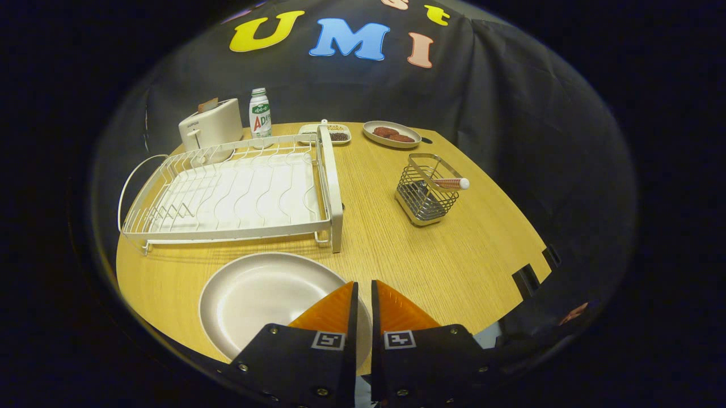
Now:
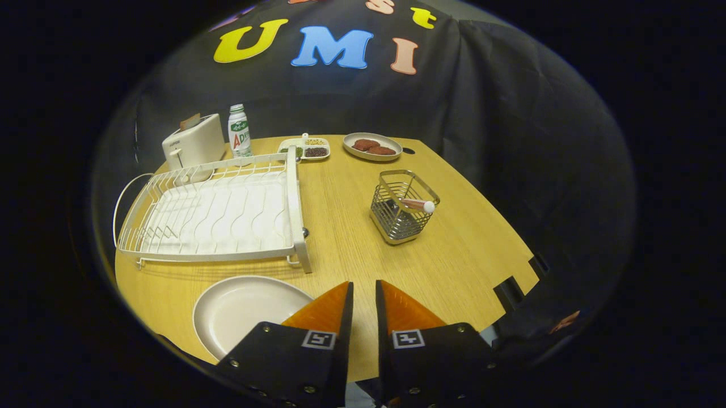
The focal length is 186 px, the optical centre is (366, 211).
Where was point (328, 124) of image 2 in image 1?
[346, 113]
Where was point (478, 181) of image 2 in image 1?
[493, 173]
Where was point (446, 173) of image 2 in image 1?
[463, 163]
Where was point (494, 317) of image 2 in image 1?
[513, 304]
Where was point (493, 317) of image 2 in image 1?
[512, 303]
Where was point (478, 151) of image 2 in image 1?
[492, 145]
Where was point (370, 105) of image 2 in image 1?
[387, 96]
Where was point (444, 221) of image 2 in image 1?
[465, 207]
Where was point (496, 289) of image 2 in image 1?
[514, 275]
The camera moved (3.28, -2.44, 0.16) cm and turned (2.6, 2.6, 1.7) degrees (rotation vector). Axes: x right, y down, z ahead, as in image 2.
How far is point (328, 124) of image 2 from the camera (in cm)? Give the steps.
Same point in image 1: (346, 113)
Lens distortion: too large to triangulate
Estimated depth ~ 78.2 cm
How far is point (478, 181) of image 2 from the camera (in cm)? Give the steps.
Same point in image 1: (493, 173)
Lens distortion: too large to triangulate
Estimated depth ~ 95.0 cm
